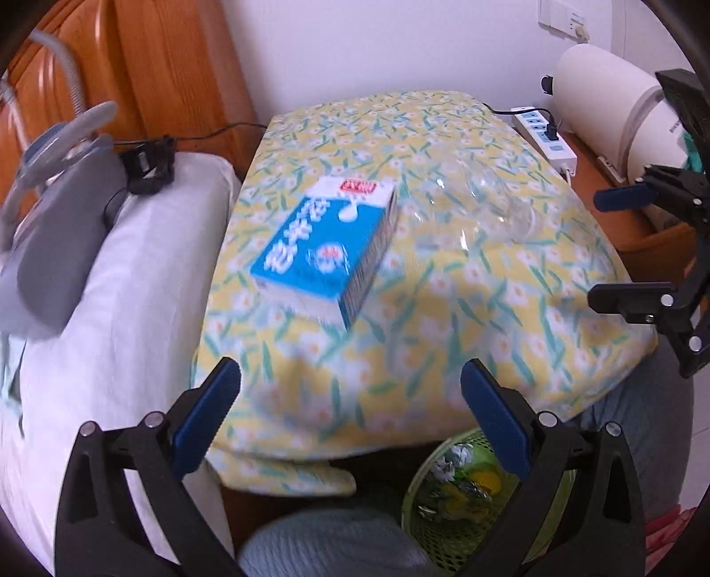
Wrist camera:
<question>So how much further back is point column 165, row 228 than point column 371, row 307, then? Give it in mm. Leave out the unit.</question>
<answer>35</answer>
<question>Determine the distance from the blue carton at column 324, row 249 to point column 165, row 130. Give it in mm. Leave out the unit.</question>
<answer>354</answer>
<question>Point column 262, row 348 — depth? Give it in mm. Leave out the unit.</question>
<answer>172</answer>
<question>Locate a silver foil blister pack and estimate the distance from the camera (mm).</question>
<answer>No silver foil blister pack visible</answer>
